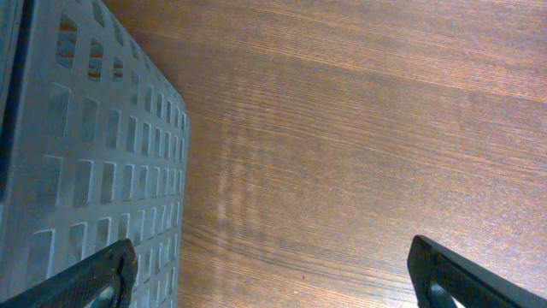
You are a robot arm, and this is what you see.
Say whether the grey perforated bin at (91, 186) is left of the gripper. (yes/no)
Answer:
Yes
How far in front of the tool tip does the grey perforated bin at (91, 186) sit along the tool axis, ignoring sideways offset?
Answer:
67 millimeters
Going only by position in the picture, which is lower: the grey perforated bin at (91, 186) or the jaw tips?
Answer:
The jaw tips
